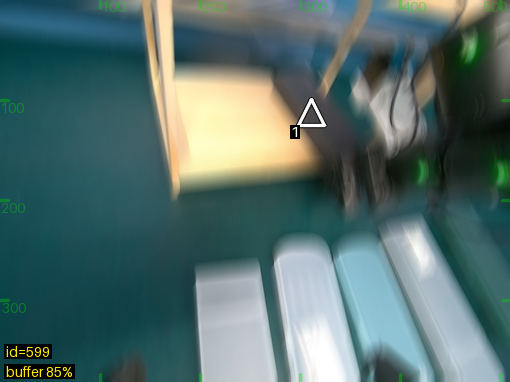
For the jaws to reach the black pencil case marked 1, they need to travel 80 mm right, 67 mm up and 318 mm forward.
